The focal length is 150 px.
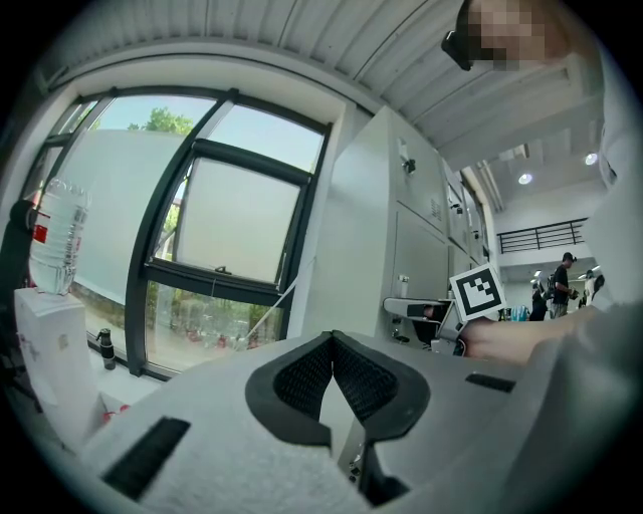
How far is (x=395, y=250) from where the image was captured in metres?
0.310

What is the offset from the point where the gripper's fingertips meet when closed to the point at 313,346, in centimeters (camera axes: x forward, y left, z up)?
(-2.3, 1.5, -0.3)

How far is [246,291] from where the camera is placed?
2.572 ft

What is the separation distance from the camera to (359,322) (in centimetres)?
31.3

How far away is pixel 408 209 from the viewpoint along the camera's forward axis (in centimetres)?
34.9

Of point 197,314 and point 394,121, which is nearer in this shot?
point 394,121

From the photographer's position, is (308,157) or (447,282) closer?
(447,282)

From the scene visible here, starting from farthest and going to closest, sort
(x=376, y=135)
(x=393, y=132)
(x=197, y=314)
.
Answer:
(x=197, y=314)
(x=376, y=135)
(x=393, y=132)

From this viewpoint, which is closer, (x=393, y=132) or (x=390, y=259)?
(x=390, y=259)

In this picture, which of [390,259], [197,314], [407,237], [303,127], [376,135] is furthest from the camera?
[303,127]

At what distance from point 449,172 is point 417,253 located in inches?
22.31

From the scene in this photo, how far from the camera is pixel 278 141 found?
1011mm

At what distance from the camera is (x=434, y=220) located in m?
0.407

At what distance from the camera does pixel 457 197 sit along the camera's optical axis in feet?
1.794

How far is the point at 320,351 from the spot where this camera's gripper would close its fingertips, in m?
0.024

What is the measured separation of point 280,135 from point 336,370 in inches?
58.04

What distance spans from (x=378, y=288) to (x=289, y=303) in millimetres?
671

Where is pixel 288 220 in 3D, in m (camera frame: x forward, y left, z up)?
(1.030, 0.252, 0.258)

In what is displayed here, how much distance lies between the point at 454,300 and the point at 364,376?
0.184 m

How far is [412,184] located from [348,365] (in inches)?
18.35

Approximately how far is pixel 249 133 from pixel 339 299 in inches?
53.67

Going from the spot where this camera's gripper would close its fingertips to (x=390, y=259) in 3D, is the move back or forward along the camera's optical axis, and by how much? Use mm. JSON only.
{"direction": "forward", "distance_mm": 191}

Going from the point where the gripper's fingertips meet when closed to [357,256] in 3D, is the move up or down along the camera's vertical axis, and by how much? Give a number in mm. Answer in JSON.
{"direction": "up", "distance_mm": 55}

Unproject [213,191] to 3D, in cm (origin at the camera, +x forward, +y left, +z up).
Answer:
(83.2, 74.1, 44.0)

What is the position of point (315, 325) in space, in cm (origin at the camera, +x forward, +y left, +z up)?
(50.4, 3.1, -24.1)

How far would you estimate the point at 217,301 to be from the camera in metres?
0.787

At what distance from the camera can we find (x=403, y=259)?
31.9cm
